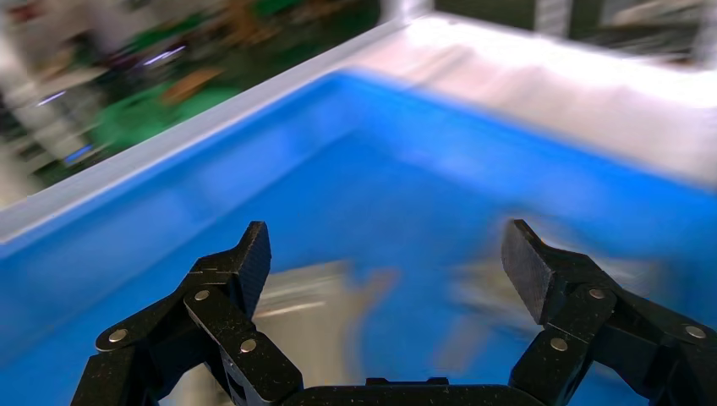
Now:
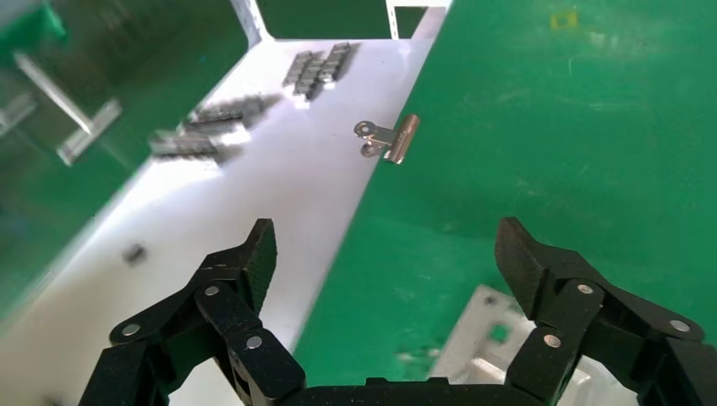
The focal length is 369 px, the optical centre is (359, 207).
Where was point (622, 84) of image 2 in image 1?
out of view
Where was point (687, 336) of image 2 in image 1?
on the gripper
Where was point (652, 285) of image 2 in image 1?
out of view
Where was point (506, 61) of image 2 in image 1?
out of view
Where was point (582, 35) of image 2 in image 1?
out of view
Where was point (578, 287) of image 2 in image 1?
on the gripper
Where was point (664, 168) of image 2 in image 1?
out of view
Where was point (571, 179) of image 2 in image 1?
out of view
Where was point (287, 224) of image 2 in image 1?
out of view
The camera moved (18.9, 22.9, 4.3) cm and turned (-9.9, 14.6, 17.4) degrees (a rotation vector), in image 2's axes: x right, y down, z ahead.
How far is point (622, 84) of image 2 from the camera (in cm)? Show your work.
Same point in image 1: out of view, so can't triangulate
Depth by eye ~ 35.9 cm
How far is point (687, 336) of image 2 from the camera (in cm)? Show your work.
Same point in image 1: it moves with the camera, so can't triangulate
Depth by eye ~ 9.1 cm
